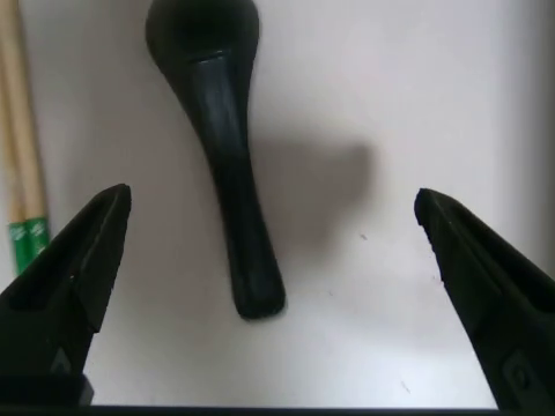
Please report the distance between the lens and the black short-handled spoon @ column 221, row 139.
[A] 12.6 inches [B] 6.0 inches [C] 2.9 inches
B
is the spot at pixel column 380, row 349 further away than 4 inches from cam
[A] Yes [B] No
A
Estimate depth: the spot at pixel column 169, row 76.
[A] 12.4 inches [B] 5.9 inches
B
distance from the black short-handled spoon @ column 221, row 139 to the spot at pixel column 145, row 64?
[A] 1.1 inches [B] 1.9 inches
B
What's the z-distance of the spot at pixel column 111, row 135 from the camera?
[A] 6.4 inches [B] 13.6 inches
A
Tell me how far into the scene the spot at pixel column 145, row 64 sits, measured from the camera.
[A] 30.3 inches [B] 13.9 inches [C] 6.3 inches [D] 66.4 inches
C
Report the depth value at the spot at pixel column 369, row 274.
[A] 12.0 inches [B] 7.1 inches
B
What's the distance to the spot at pixel column 87, row 27 from the camera position?
[A] 6.2 inches [B] 0.9 inches [C] 1.7 inches [D] 3.2 inches
A
